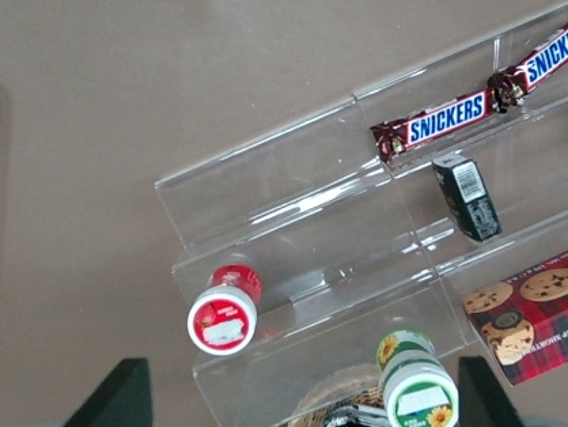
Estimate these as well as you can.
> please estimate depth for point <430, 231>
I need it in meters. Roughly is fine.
About 0.58m
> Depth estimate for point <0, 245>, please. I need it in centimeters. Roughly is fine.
About 61cm
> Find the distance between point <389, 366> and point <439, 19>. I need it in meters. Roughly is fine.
About 0.36m
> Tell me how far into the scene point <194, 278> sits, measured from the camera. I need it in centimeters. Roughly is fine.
About 58cm
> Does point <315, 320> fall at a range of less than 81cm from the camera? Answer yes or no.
Yes
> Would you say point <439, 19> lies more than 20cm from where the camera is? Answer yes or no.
Yes
